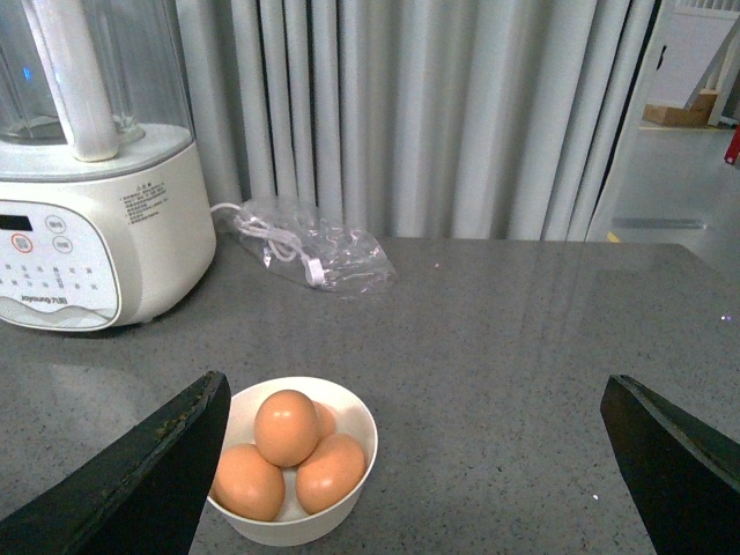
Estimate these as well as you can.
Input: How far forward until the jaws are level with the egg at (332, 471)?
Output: 11 centimetres
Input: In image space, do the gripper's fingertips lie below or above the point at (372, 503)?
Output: above
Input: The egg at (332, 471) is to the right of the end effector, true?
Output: no
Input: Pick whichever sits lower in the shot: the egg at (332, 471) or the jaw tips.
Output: the egg at (332, 471)
